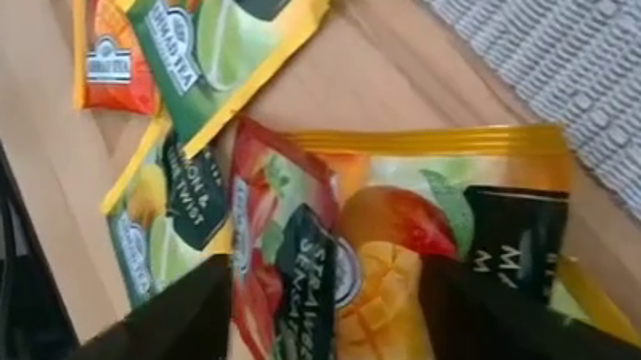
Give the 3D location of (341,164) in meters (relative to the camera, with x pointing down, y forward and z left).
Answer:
(-0.004, 0.127, -0.005)

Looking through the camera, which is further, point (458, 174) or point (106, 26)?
point (106, 26)

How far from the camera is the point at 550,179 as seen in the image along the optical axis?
0.318ft

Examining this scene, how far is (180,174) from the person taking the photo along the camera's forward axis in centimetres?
17.7

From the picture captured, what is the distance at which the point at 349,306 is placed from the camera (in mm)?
122

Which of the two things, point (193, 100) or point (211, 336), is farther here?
point (193, 100)

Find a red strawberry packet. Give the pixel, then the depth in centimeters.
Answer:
[286,294], 11.8 centimeters

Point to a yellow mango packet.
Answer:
[455,216]

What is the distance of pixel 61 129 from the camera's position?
24.7 cm

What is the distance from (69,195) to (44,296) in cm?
7.5

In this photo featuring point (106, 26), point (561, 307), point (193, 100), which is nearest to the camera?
point (561, 307)

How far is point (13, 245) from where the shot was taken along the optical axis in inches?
11.74

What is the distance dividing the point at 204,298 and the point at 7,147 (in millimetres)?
288

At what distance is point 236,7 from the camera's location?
148mm

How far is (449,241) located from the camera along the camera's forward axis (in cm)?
10.9

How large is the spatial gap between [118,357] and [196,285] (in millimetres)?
26

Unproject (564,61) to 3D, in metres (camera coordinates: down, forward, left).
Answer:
(-0.021, 0.095, -0.043)

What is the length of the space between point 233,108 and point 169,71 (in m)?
0.034

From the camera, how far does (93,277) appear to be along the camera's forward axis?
241 mm
